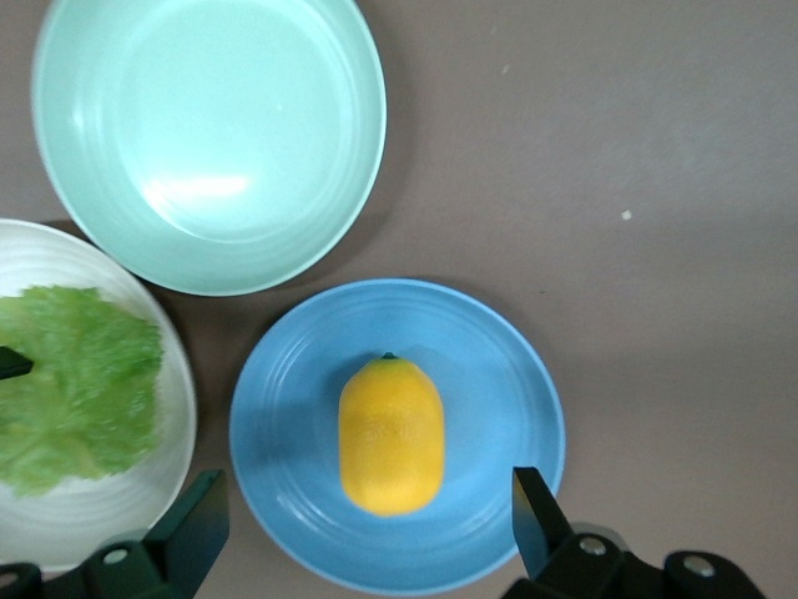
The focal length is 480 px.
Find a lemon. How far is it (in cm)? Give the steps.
Location: (392, 448)
Endpoints: (392, 355), (392, 514)
Size in the image = 514 - 355 = 159 px
Real size ≈ 8.1 cm
Depth = focal length * real size / size in the image = 480 * 8.1 / 159 = 24.5 cm
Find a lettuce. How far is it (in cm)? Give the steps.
Location: (76, 417)
Endpoints: (81, 288), (81, 477)
Size in the image = 477 - 288 = 189 px
Real size ≈ 11.3 cm
Depth = focal length * real size / size in the image = 480 * 11.3 / 189 = 28.7 cm
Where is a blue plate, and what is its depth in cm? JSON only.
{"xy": [503, 411], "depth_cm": 28.5}
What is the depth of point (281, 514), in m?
0.293
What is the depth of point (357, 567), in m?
0.301
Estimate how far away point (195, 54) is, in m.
0.266
